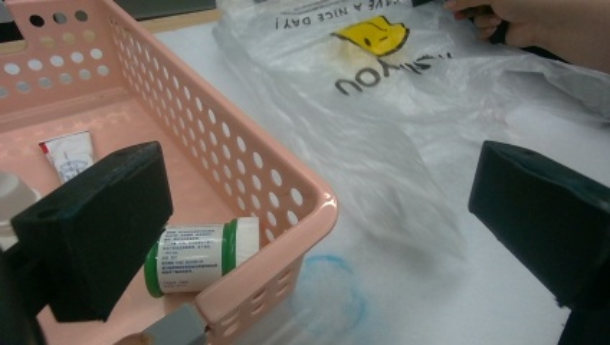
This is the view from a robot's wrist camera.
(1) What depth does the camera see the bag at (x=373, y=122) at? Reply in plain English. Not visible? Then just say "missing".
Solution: Roughly 306 millimeters.
